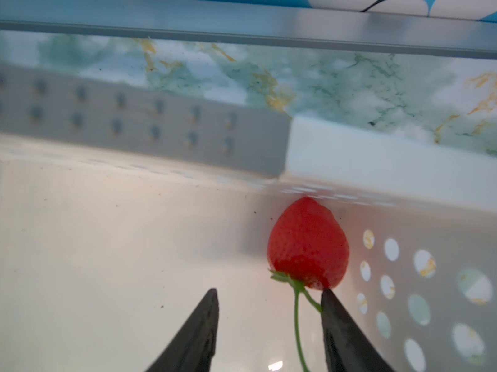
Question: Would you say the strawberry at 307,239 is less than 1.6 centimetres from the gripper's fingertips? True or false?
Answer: false

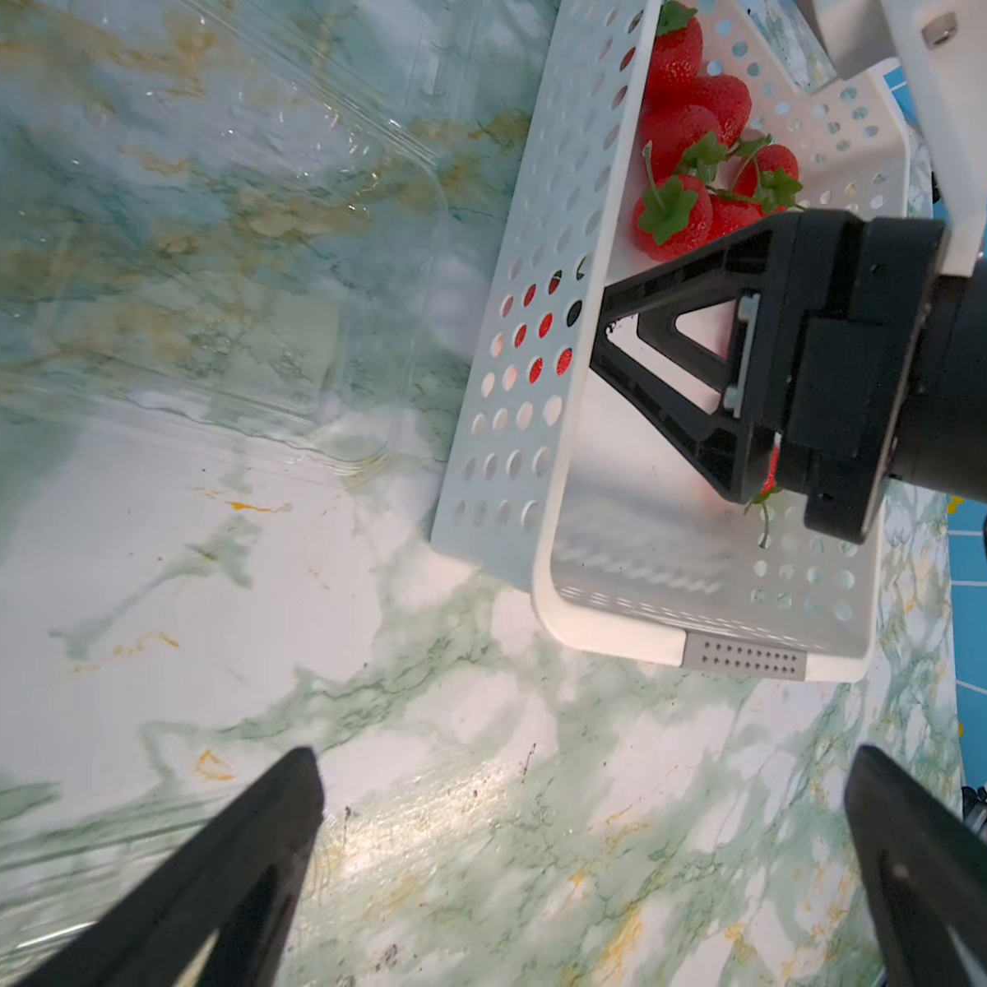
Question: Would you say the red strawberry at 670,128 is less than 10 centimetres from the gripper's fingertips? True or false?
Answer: false

